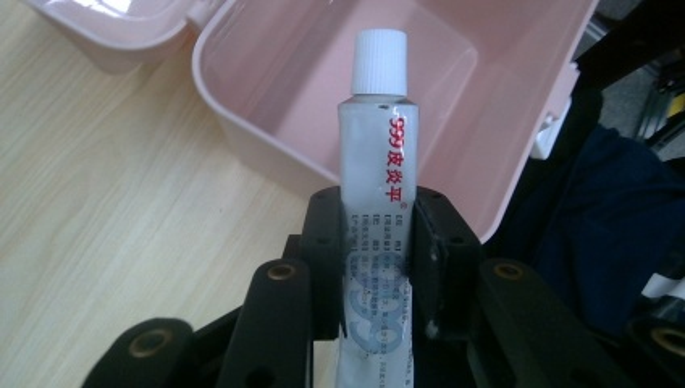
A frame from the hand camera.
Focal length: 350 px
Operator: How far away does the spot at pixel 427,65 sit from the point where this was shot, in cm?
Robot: 31.4 centimeters
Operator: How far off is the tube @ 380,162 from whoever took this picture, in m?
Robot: 0.089 meters
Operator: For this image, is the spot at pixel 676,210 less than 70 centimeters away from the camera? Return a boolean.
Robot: True
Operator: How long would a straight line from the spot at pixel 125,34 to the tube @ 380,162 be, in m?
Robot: 0.136 meters
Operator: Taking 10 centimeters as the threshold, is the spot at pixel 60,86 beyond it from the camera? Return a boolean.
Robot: True
